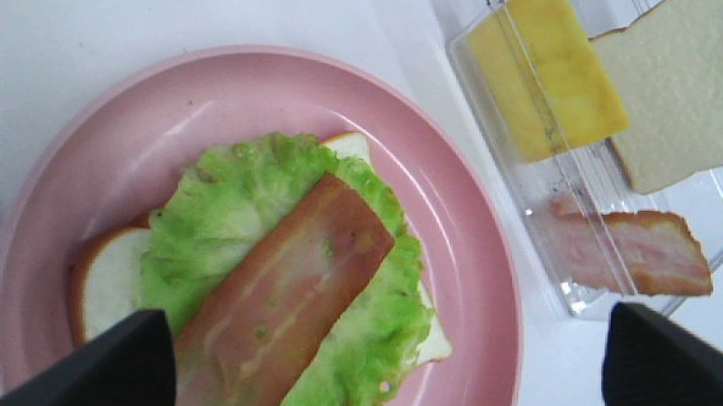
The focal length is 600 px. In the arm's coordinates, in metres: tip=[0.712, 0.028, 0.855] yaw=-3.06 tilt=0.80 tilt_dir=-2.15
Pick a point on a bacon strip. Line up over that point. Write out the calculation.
Bacon strip: at (274, 321)
Going straight down, the gripper lands at: (221, 341)
Error right in the picture: about 0.018 m
Error up in the picture: about 0.007 m
Picture right, in the arm's axes = (cos(yaw), sin(yaw)) = (cos(-3.06), sin(-3.06)) = (-0.997, -0.082)
Picture up, in the arm's axes = (-sin(yaw), cos(yaw)) = (0.082, -0.997)
Move = error right * picture right + error up * picture up = 0.018 * (-0.997, -0.082) + 0.007 * (0.082, -0.997) = (-0.017, -0.008) m
New position = tip + move = (0.712, 0.028) + (-0.017, -0.008) = (0.695, 0.020) m
Distance to move = sqrt((-0.017)^2 + (-0.008)^2) = 0.019 m
Already lined up (within 0.02 m)? 0.019 < 0.02, so yes
